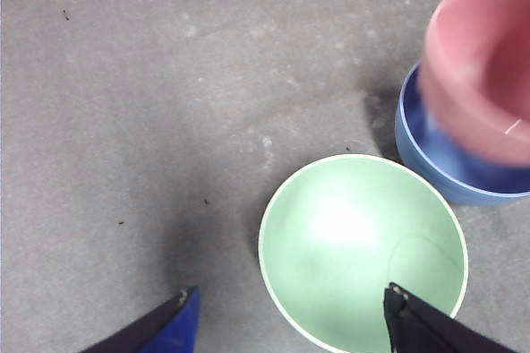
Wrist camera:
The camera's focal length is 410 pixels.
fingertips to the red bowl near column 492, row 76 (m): 0.34
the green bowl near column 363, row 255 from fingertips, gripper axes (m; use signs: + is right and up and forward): (0.06, -0.09, 0.21)
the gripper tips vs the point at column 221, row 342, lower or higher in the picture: higher
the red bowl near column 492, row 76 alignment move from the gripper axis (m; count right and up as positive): (0.18, 0.06)
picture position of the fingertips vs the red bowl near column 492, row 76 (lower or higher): lower
